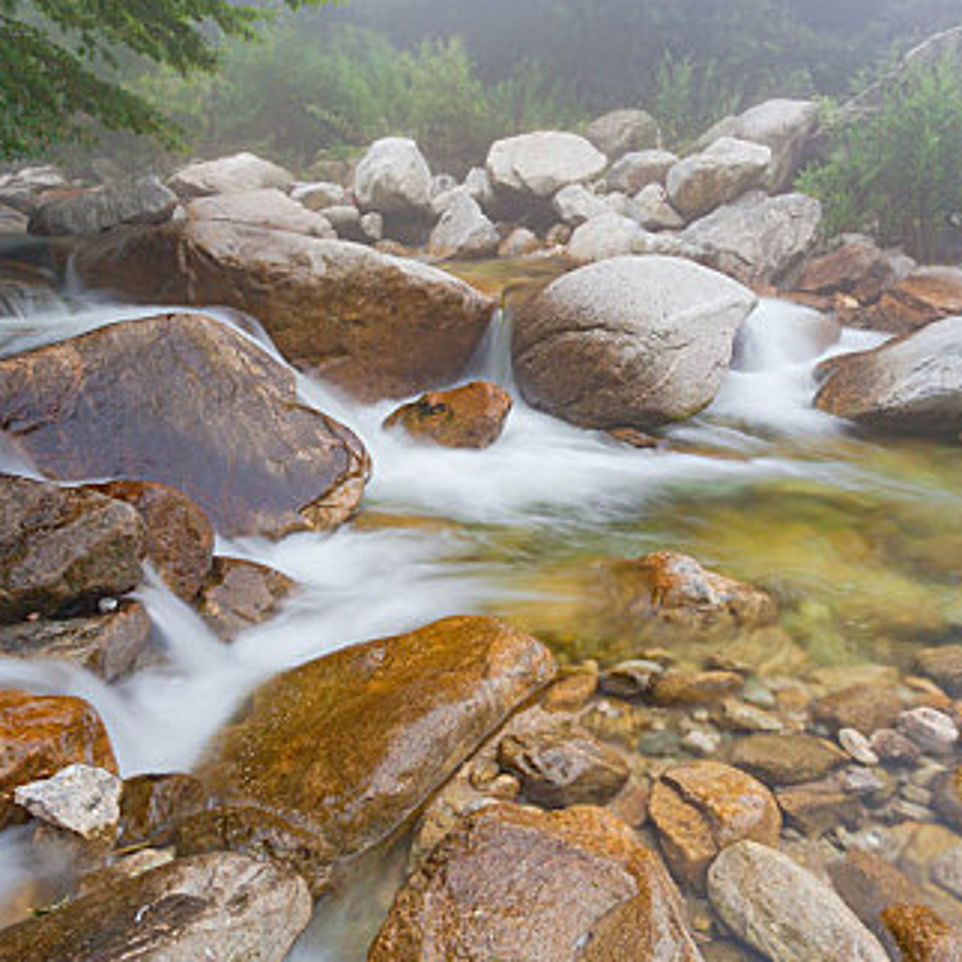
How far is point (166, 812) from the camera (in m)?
1.985
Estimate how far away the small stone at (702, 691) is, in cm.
268.4
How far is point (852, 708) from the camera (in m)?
2.616
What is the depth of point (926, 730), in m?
2.483
